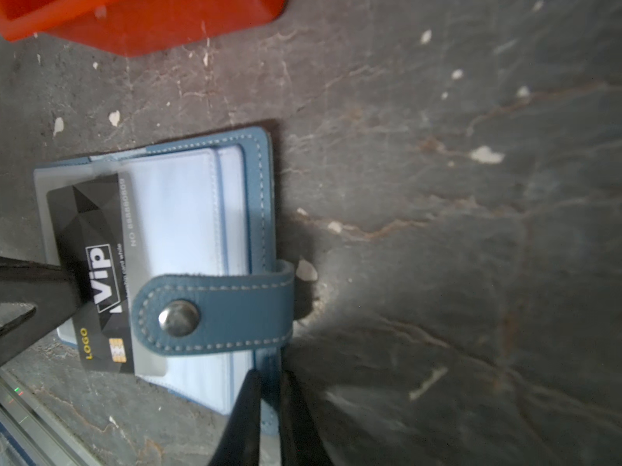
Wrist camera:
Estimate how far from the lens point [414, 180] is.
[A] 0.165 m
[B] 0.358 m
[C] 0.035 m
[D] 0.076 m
D
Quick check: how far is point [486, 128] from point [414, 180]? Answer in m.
0.018 m.
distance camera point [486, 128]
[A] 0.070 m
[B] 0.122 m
A
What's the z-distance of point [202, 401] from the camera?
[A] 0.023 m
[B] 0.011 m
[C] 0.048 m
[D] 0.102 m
D
